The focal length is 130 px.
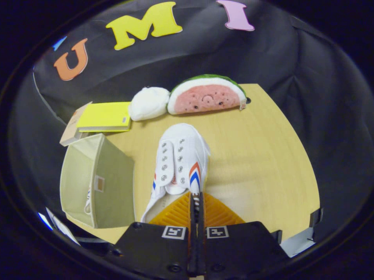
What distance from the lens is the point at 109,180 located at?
24.9 cm

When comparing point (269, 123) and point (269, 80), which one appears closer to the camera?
point (269, 123)

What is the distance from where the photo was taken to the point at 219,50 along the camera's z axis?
1.487 feet

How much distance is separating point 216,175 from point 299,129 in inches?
31.82

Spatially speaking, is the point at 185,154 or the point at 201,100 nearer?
the point at 185,154

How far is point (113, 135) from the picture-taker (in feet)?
1.646

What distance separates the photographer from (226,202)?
260mm

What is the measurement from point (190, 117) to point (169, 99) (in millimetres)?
115

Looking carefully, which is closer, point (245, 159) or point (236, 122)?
point (245, 159)

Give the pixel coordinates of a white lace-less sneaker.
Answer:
(180, 161)

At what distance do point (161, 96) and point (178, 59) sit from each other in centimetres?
27.8

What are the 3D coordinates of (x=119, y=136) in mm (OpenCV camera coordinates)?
(-291, -16, 484)

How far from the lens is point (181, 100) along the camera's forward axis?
412 millimetres

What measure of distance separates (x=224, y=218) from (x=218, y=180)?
0.234 metres

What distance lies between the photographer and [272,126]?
1.281ft

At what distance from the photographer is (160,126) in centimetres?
47.8

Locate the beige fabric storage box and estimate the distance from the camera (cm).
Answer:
(98, 183), 20.9 cm

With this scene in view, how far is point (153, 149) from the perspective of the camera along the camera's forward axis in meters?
0.410

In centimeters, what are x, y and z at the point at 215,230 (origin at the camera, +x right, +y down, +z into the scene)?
(1.7, 6.7, 5.9)
